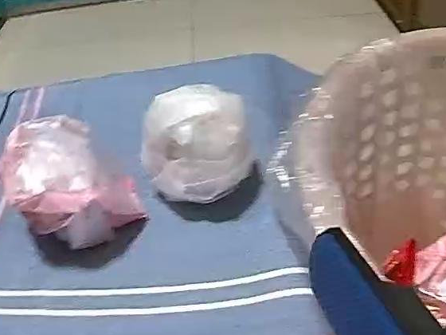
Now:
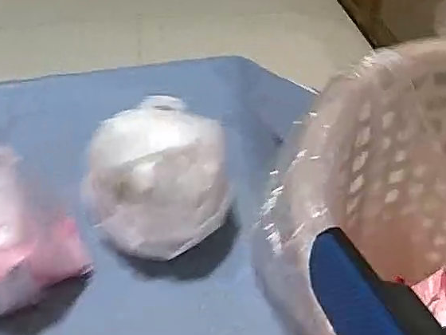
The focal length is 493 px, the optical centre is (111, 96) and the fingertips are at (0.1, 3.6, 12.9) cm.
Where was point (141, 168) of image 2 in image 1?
[181, 129]
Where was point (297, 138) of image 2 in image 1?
[302, 106]
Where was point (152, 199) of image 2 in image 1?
[190, 152]
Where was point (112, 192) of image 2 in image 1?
[162, 153]
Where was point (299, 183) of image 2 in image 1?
[305, 144]
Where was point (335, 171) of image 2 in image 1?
[343, 140]
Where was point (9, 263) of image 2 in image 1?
[85, 200]
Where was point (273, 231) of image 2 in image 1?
[283, 173]
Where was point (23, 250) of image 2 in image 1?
[95, 192]
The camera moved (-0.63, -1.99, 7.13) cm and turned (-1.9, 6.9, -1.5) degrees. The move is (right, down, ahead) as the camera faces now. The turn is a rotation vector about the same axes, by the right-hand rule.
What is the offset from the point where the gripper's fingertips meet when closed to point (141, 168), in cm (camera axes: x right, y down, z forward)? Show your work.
In image 1: (181, 129)
Lens distortion: small
Corrected for the turn = (181, 129) rotated by (1.9, -6.9, 1.5) degrees = (120, 113)
Parallax in y = 113 - 168 = -55 px
Pixels from centre = 113 - 96 = 17 px
Depth = (focal length · move down - pixels from centre · move ahead) / parallax = (493 · (-1.99) - 17 · 7.13) / (-55) = (-981.07 - 121.21) / (-55) = -1102.28 / (-55) = 20.0 cm
Right of the camera = (x - centre x) · depth / focal length = (141 - 111) · 20.0 / 493 = 1.2 cm
Down from the camera = (y - centre y) · depth / focal length = (168 - 96) · 20.0 / 493 = 2.9 cm
Offset = (right, down, depth) - fingertips = (1.2, 2.9, 20.0) - (0.1, 3.6, 12.9) = (1.1, -0.7, 7.1) cm
If I closed now, would that point be between the fingertips? no
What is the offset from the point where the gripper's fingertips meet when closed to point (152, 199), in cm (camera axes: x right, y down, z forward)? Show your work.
In image 1: (190, 152)
Lens distortion: small
Corrected for the turn = (190, 152) rotated by (1.9, -6.9, 1.5) degrees = (129, 136)
Parallax in y = 136 - 199 = -63 px
Pixels from centre = 136 - 96 = 40 px
Depth = (focal length · move down - pixels from centre · move ahead) / parallax = (493 · (-1.99) - 40 · 7.13) / (-63) = (-981.07 - 285.2) / (-63) = -1266.27 / (-63) = 20.1 cm
Right of the camera = (x - centre x) · depth / focal length = (152 - 111) · 20.1 / 493 = 1.7 cm
Down from the camera = (y - centre y) · depth / focal length = (199 - 96) · 20.1 / 493 = 4.2 cm
Offset = (right, down, depth) - fingertips = (1.7, 4.2, 20.1) - (0.1, 3.6, 12.9) = (1.6, 0.6, 7.2) cm
If I closed now, would that point be between the fingertips? no
